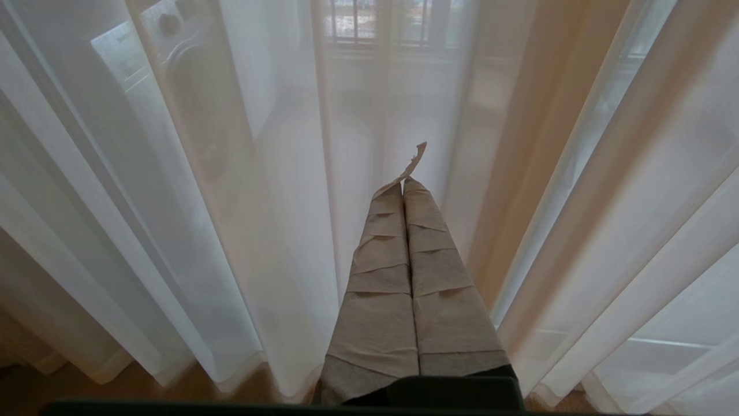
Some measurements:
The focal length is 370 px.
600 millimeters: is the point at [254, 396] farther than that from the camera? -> yes
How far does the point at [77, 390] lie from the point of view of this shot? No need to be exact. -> 104 centimeters
